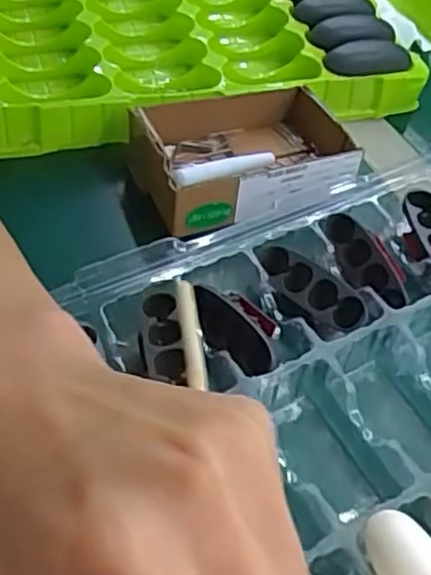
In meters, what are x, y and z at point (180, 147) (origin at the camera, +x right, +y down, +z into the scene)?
(-0.023, -0.091, 0.451)

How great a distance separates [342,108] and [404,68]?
0.056 meters

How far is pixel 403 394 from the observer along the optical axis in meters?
0.370

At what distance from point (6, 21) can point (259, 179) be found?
23.8 cm

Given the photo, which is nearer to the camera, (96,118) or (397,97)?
(96,118)

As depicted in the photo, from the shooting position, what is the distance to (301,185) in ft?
1.345

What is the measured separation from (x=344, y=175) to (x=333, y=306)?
0.092m

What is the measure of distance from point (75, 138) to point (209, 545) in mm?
339

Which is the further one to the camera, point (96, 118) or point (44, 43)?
point (44, 43)

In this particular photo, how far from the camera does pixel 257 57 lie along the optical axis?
0.519m

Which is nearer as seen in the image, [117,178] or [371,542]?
[371,542]

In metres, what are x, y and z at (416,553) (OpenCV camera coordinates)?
(0.075, 0.099, 0.285)

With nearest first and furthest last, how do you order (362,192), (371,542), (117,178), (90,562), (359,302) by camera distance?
(90,562)
(371,542)
(359,302)
(362,192)
(117,178)

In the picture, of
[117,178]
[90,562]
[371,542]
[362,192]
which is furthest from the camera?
[117,178]

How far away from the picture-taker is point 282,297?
0.370 m

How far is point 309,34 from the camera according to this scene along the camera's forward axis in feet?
1.646

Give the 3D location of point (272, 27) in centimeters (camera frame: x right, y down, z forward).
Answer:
(4.4, -19.7, 51.9)

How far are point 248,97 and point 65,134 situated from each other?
121mm

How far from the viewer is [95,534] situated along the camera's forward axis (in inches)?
4.81

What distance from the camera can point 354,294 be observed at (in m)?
0.361

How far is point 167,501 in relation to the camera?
0.130 m

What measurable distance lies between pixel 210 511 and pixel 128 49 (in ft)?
1.389

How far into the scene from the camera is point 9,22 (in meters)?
0.487
